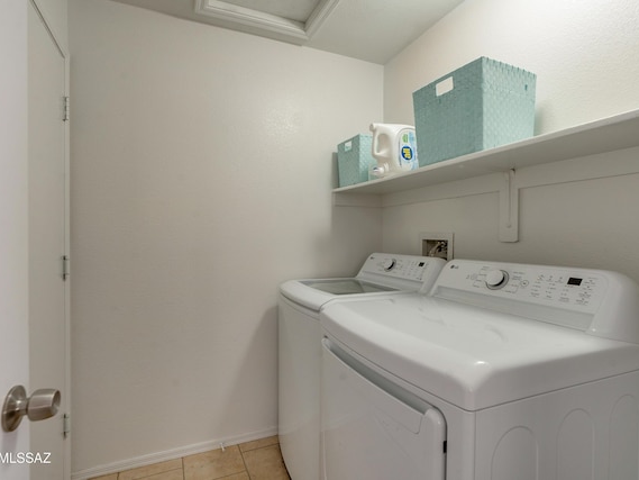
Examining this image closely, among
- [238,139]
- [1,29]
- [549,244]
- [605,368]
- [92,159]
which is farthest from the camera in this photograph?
[238,139]

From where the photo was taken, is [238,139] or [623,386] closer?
[623,386]

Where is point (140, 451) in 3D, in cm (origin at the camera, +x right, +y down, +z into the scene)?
(-94, 110, 164)

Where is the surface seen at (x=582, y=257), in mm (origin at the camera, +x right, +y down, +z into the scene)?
(906, 62, 1121)

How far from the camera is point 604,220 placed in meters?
1.06

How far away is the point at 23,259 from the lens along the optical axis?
1.96 ft

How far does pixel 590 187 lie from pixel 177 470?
7.18 feet

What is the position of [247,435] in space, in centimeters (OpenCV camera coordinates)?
(-42, 114, 184)

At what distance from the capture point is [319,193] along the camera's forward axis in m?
2.02

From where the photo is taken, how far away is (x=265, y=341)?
1890 millimetres

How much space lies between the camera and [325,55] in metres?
2.02

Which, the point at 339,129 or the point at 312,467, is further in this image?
the point at 339,129

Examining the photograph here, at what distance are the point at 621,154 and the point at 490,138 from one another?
1.21ft

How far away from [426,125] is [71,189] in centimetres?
167

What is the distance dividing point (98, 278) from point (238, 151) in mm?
983

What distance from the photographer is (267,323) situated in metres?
1.89

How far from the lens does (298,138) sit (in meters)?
1.95

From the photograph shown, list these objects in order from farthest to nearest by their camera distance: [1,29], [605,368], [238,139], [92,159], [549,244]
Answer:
[238,139]
[92,159]
[549,244]
[605,368]
[1,29]

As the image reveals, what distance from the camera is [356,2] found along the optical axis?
1.61 metres

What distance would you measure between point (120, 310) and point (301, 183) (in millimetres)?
1208

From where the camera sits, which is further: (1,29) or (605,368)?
(605,368)

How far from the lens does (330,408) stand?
1.05 m

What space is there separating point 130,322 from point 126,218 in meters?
0.54
